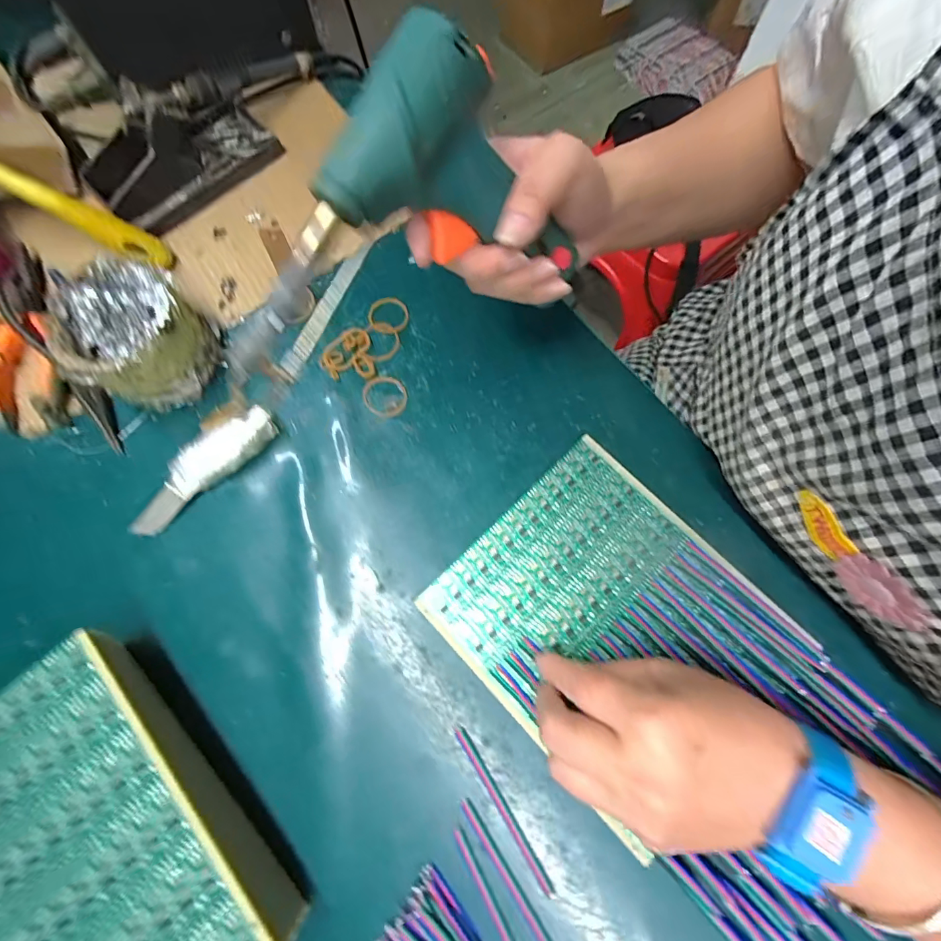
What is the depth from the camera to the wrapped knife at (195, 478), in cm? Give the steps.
Edges: (129, 528), (272, 413)
Physical size across the line of sight ≈ 12.8 cm
Apparent size = sqrt((272 - 129)^2 + (528 - 413)^2) = 184 px
Focal length ≈ 450 px
Distance = focal length * physical size / apparent size = 450 * 12.8 / 184 = 31.3 cm
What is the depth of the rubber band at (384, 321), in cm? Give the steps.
Edges: (367, 316), (410, 316)
Physical size across the line of sight ≈ 3.3 cm
Apparent size = 410 - 367 = 43 px
Distance = focal length * physical size / apparent size = 450 * 3.3 / 43 = 34.5 cm
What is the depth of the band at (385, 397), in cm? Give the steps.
Edges: (362, 397), (408, 397)
Physical size across the line of sight ≈ 3.4 cm
Apparent size = 408 - 362 = 46 px
Distance = focal length * physical size / apparent size = 450 * 3.4 / 46 = 33.3 cm
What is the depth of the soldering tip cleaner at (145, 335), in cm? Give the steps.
Edges: (45, 333), (219, 333)
Physical size across the line of sight ≈ 12.0 cm
Apparent size = 219 - 45 = 174 px
Distance = focal length * physical size / apparent size = 450 * 12.0 / 174 = 31.0 cm
